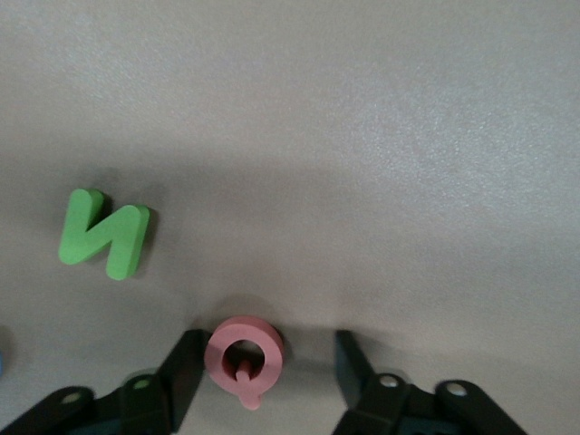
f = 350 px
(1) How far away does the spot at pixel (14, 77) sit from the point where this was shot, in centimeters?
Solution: It's roughly 14.0 cm from the lens.
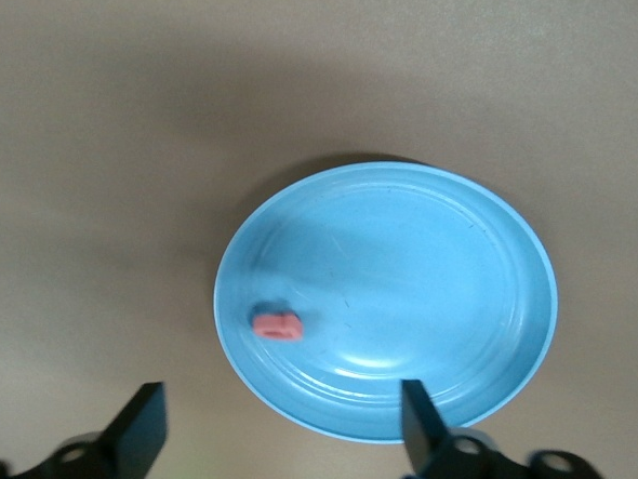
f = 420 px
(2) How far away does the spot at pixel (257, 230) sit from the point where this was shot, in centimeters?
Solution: It's roughly 23.5 cm from the lens.
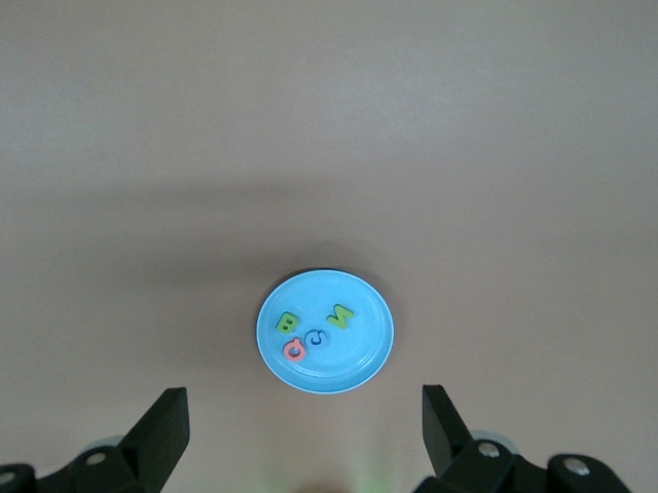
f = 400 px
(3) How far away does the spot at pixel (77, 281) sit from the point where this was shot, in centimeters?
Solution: It's roughly 57.5 cm from the lens.
